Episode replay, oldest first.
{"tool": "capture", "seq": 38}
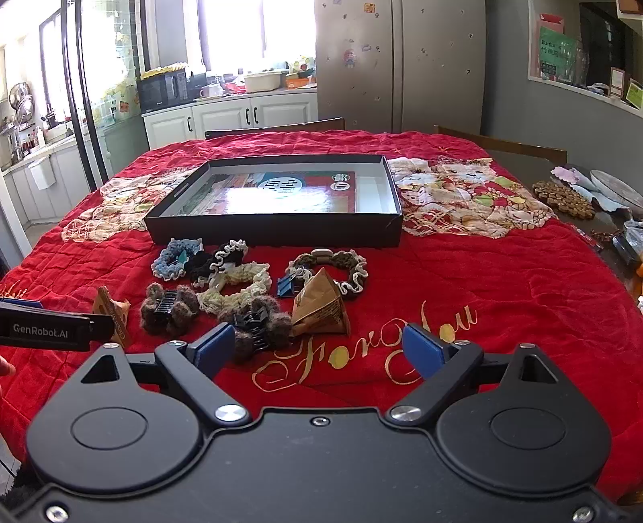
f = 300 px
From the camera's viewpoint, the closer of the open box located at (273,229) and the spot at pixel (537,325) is the spot at pixel (537,325).
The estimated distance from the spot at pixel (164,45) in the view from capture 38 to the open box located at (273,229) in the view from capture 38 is two hundred fifty-eight centimetres.
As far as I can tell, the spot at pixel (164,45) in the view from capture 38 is one hundred eighty centimetres from the camera.
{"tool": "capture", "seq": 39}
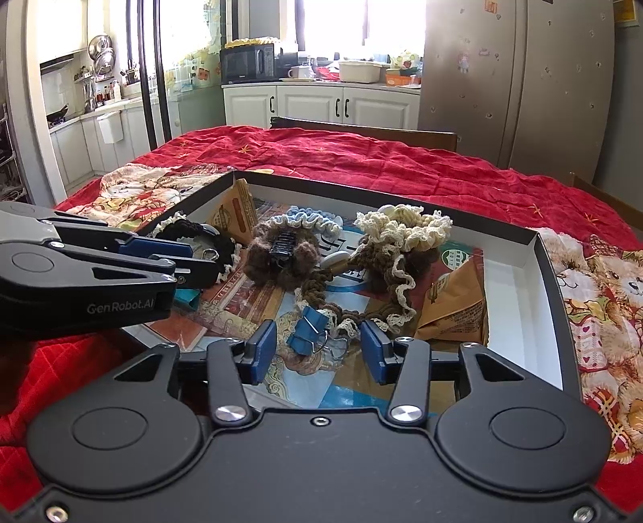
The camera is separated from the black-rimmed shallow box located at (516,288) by twenty-one centimetres.
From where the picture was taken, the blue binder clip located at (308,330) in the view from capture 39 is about seventeen centimetres away.
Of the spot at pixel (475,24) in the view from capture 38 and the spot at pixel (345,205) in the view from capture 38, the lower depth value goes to the spot at pixel (345,205) in the view from capture 38.
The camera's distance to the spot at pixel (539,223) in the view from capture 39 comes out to thirty centimetres.
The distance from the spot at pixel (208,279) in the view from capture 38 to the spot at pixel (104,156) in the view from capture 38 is two hundred eight centimetres.
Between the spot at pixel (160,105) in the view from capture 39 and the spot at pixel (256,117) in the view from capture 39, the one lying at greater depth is the spot at pixel (256,117) in the view from capture 39.
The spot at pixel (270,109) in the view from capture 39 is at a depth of one hundred eighty centimetres.
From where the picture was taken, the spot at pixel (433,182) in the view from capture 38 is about forty-eight centimetres away.
